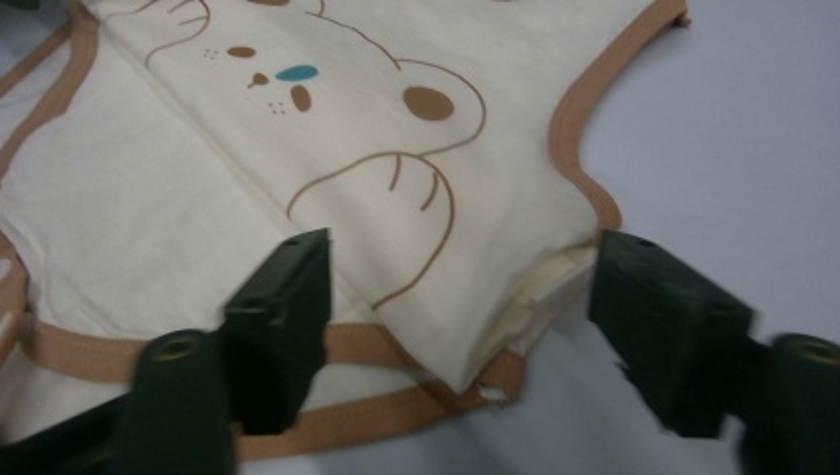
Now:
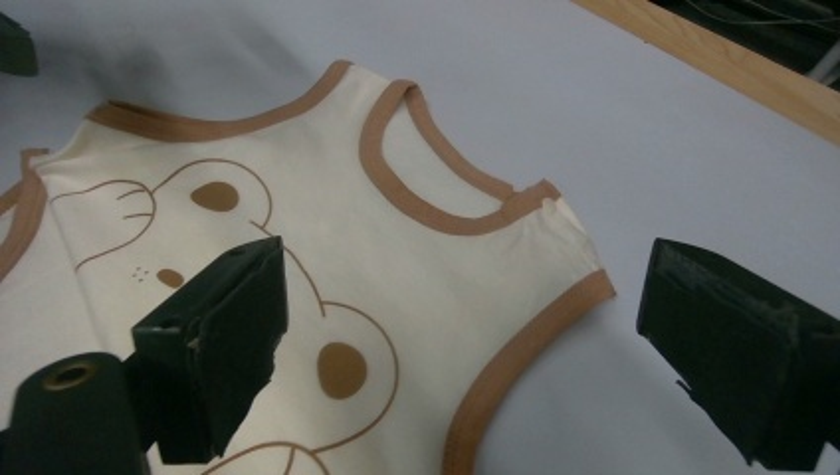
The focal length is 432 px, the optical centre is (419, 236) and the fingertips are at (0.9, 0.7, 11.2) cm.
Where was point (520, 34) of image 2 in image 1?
out of view
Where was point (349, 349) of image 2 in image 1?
[431, 90]
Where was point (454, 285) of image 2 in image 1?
[522, 35]
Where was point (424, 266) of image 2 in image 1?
[488, 25]
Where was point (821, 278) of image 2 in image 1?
out of view
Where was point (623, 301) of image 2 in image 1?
[697, 28]
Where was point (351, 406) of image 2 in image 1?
[446, 126]
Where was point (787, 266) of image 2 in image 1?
out of view
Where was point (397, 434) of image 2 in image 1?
[496, 143]
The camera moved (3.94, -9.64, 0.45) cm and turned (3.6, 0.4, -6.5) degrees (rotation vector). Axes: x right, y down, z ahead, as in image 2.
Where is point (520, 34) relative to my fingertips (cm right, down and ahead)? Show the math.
Same point in image 1: out of view, so can't triangulate
Depth by eye ≈ 32.1 cm
Right of the camera ≈ 7.5 cm
Down from the camera ≈ -15.2 cm
Offset = (right, down, depth) − fingertips = (7.5, -15.2, 32.1) − (0.9, 0.7, 11.2) = (6.6, -15.9, 20.9) cm
Would the fingertips close on that exact spot? no
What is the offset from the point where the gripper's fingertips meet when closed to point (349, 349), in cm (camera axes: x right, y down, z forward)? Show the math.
Same point in image 1: (431, 90)
Lens distortion: small
Corrected for the turn = (431, 90) rotated by (-3.6, -0.4, 6.5) degrees = (442, 122)
Shift in y = 122 − 349 = -227 px
Pixels from centre = 122 − 236 = -114 px
Depth = (focal length × move down − pixels from centre × move ahead) / shift = (432 × (-9.64) − (-114) × 0.45) / (-227) = (-4164.48 − (-51.3)) / (-227) = -4113.18 / (-227) = 18.1 cm
Right of the camera = (x − centre x) × depth / focal length = (349 − 419) × 18.1 / 432 = -2.9 cm
Down from the camera = (y − centre y) × depth / focal length = (349 − 236) × 18.1 / 432 = 4.7 cm
Offset = (right, down, depth) − fingertips = (-2.9, 4.7, 18.1) − (0.9, 0.7, 11.2) = (-3.8, 4.0, 6.9) cm
Would the fingertips close on that exact spot? no
